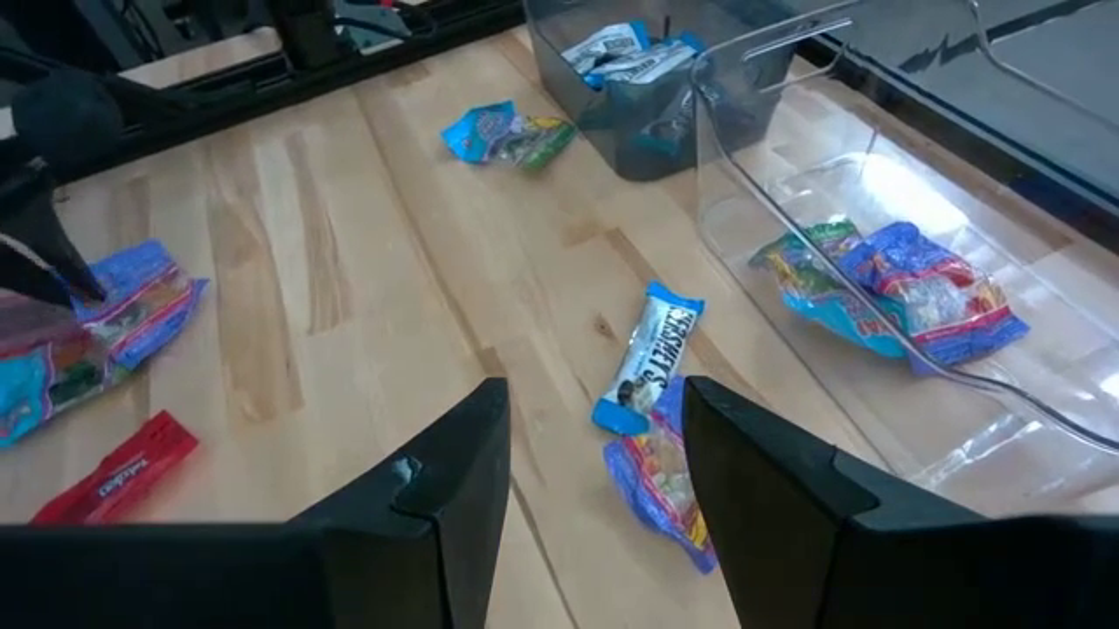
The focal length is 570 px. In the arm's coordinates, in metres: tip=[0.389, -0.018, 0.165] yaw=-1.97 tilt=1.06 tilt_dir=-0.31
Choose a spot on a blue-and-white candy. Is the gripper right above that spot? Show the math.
Blue-and-white candy: pixel (651, 357)
Where the gripper would land: (645, 611)
Offset right in the image ≈ 0.015 m
Offset up in the image ≈ 0.117 m
Image right, in the arm's axes = (cos(yaw), sin(yaw)) = (cos(-1.97), sin(-1.97)) = (-0.389, -0.921)
Image up, in the arm's axes = (-sin(yaw), cos(yaw)) = (0.921, -0.389)
Move = offset right × image right + offset up × image up = 0.015 × (-0.389, -0.921) + 0.117 × (0.921, -0.389) = (0.102, -0.059) m
Goal = tip + move = (0.389, -0.018) + (0.102, -0.059) = (0.491, -0.077) m
Distance to move = √(0.102² + (-0.059)²) = 0.118 m
Lined up (within 0.02 m)? 0.118 ≥ 0.02, so no
